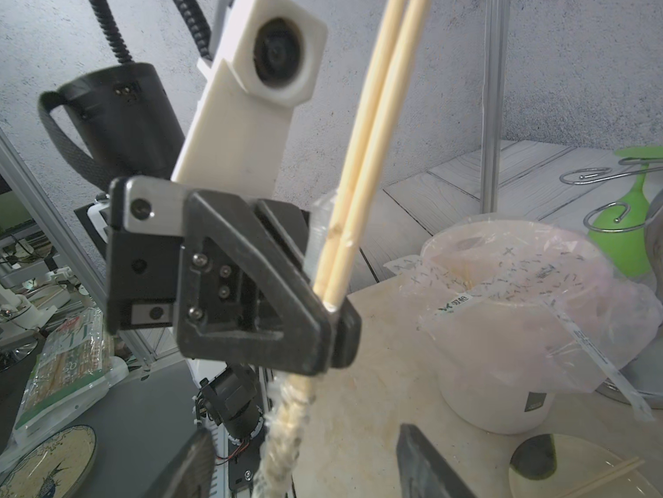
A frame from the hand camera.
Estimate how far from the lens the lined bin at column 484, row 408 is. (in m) approximately 0.421 meters
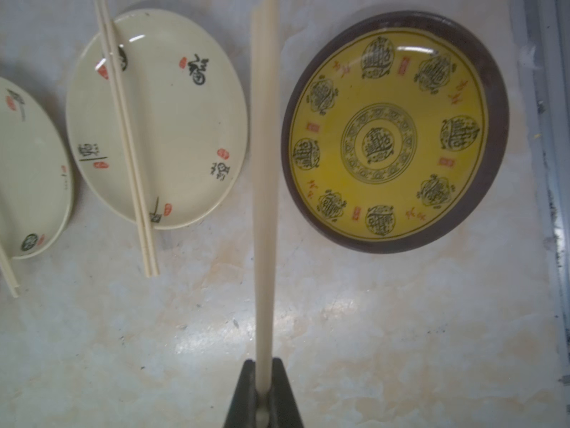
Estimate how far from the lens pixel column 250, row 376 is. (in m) approximately 0.078 meters
